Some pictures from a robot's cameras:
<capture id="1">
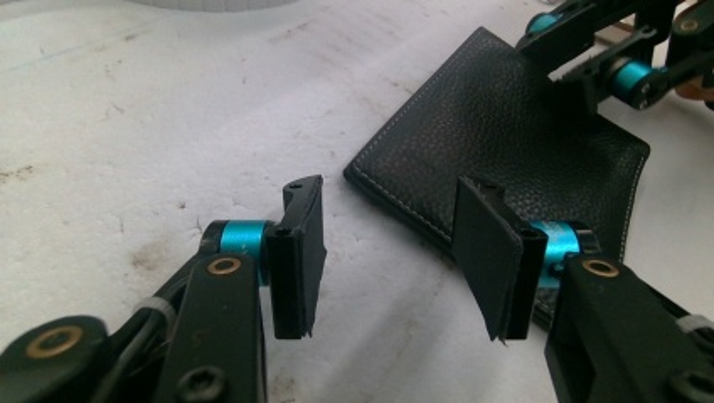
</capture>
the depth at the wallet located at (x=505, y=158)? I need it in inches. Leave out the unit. 5.2
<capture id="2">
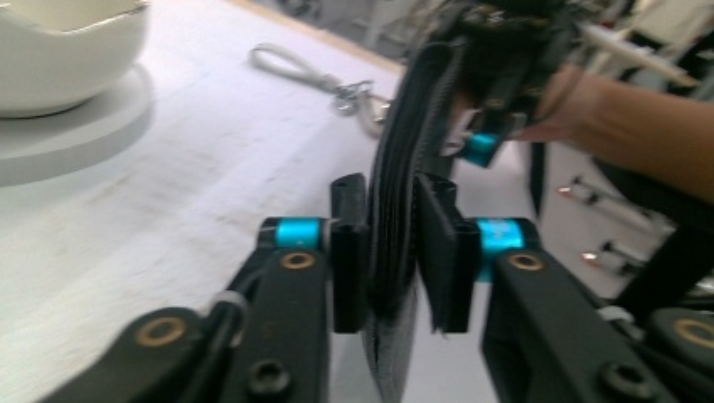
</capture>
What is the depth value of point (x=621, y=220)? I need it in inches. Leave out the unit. 94.2
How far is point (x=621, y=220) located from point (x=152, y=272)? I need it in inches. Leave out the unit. 113.6
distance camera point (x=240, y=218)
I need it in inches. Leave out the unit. 7.9
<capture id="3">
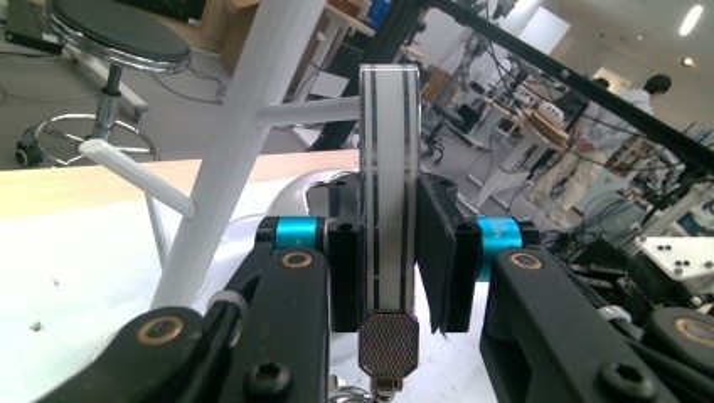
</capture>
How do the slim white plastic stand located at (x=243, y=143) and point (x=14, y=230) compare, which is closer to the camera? slim white plastic stand located at (x=243, y=143)
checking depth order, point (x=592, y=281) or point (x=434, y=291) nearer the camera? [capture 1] point (x=592, y=281)
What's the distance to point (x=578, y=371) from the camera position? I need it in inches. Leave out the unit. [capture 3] 1.9
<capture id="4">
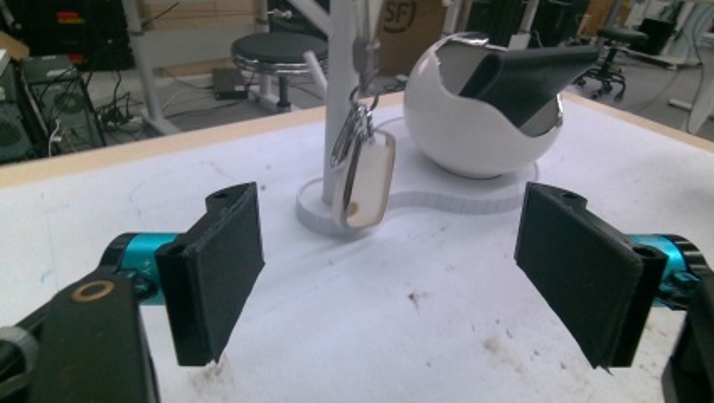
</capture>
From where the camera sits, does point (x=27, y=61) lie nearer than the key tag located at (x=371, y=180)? no
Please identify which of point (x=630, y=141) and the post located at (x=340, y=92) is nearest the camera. post located at (x=340, y=92)
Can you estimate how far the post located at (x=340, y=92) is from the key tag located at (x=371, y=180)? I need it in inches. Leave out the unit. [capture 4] 2.3
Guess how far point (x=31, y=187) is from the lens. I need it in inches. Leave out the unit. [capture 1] 4.2
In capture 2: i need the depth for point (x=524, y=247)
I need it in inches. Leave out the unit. 3.1
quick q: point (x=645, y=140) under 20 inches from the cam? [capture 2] yes
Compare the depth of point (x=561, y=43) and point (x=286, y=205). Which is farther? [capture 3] point (x=561, y=43)
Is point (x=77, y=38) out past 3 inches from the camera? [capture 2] yes
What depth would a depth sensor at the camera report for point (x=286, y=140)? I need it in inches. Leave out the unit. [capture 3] 82.0
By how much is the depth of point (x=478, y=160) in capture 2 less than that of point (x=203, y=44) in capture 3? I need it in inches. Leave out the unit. 89.2
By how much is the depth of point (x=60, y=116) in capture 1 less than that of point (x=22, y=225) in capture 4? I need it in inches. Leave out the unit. 4.9
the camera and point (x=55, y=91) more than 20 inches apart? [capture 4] yes
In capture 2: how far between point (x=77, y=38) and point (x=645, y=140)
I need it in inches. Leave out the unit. 15.0
